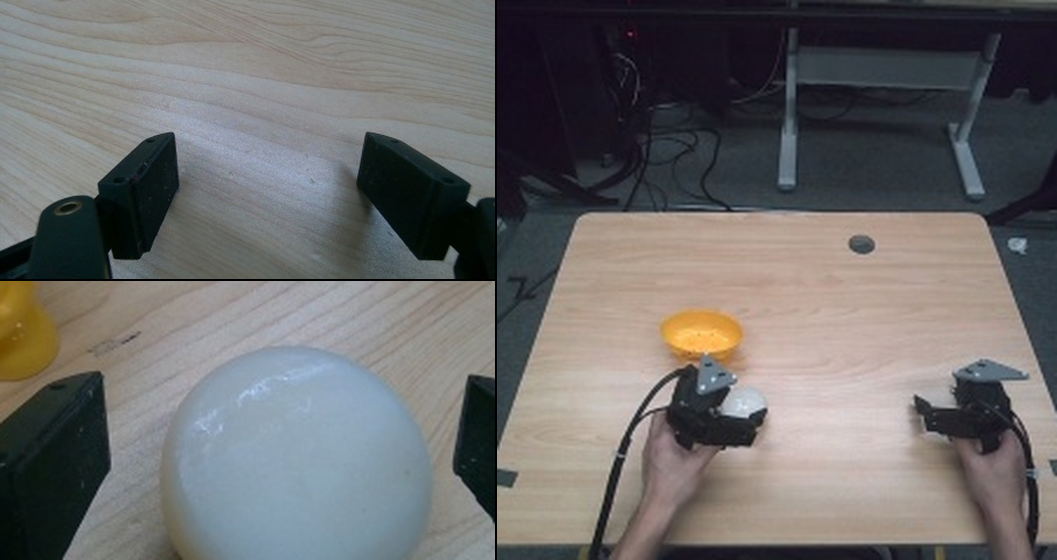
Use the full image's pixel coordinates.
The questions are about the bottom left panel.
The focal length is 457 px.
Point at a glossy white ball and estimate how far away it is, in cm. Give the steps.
Pixel: (296, 479)
Edge pixels: (160, 482), (431, 482)
Size in pixels = 431 − 160 = 271 px
Physical size ≈ 6.2 cm
Distance from the camera = focal length × physical size / size in pixels = 457 × 6.2 / 271 = 10.5 cm
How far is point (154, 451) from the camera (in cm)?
14.2
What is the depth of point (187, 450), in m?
0.106
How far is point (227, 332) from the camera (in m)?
0.165
